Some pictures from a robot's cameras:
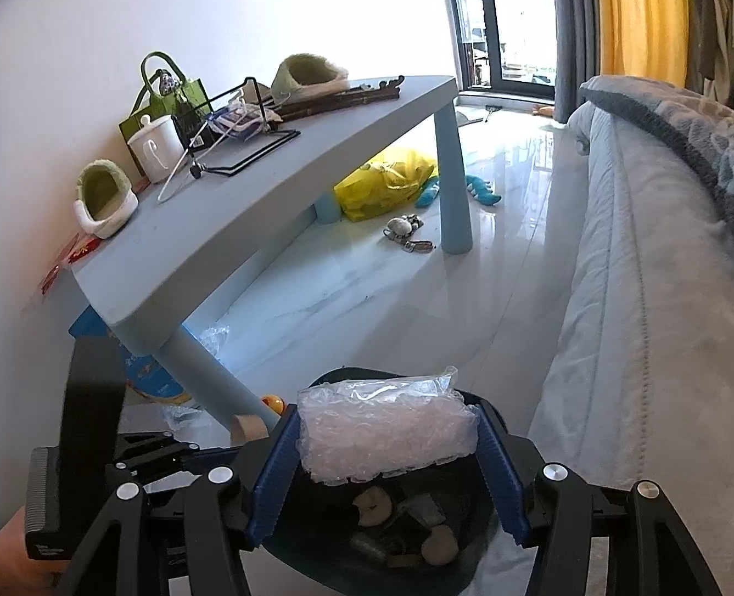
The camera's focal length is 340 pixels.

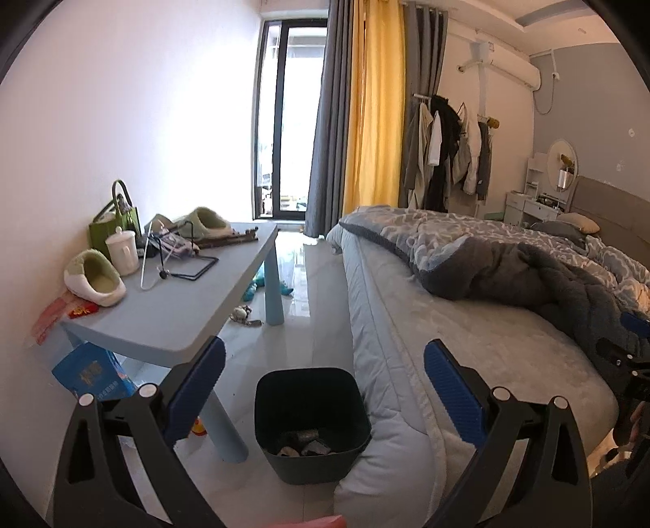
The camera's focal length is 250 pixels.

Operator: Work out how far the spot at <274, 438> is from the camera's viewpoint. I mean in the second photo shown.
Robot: Depth: 579 mm.
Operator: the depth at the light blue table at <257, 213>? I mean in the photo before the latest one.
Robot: Looks like 313 mm.
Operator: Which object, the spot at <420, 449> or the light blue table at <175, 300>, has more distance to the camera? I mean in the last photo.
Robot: The light blue table at <175, 300>, it's more distant.
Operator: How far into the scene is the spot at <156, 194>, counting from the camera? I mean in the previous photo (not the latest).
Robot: 447 mm, roughly.
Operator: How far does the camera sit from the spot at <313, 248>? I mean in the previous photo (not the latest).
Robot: About 1028 mm from the camera.
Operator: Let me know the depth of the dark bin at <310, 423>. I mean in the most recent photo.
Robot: Looks like 623 mm.
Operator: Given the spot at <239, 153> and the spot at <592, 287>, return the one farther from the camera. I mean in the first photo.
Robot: The spot at <239, 153>, I'd say.
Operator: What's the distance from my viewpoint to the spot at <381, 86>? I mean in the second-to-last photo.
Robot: That's 501 mm.
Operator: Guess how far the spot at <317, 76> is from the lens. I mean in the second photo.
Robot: I'd say 1876 mm.
